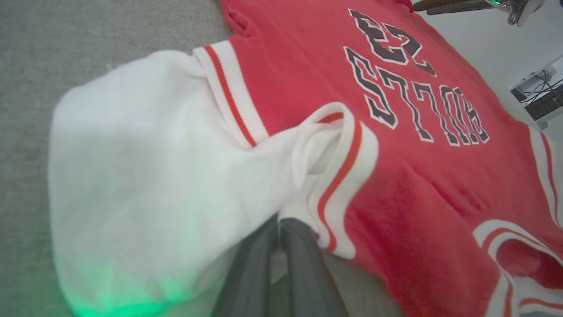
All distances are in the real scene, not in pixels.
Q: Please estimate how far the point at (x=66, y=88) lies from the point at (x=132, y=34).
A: roughly 4.1 cm
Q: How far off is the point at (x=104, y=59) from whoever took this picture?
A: roughly 9.4 cm
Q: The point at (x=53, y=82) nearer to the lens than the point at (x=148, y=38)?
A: yep
